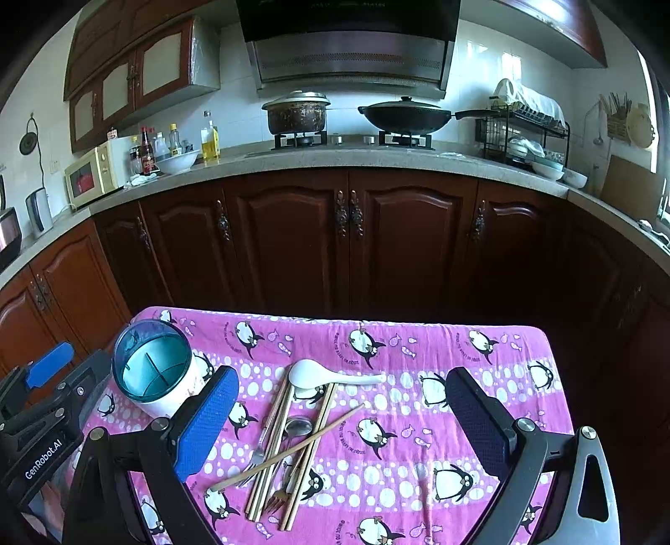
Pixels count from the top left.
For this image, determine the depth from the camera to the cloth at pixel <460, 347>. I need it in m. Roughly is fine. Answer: 0.37 meters.
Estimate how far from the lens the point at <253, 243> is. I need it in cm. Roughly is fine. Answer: Maybe 83 centimeters.
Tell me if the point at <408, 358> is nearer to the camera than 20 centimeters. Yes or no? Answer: no
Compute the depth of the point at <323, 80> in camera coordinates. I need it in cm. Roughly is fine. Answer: Its depth is about 87 centimeters.
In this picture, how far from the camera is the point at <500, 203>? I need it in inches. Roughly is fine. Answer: 26 inches, roughly.
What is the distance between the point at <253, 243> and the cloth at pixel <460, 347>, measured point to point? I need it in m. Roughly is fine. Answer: 0.72 meters or so.
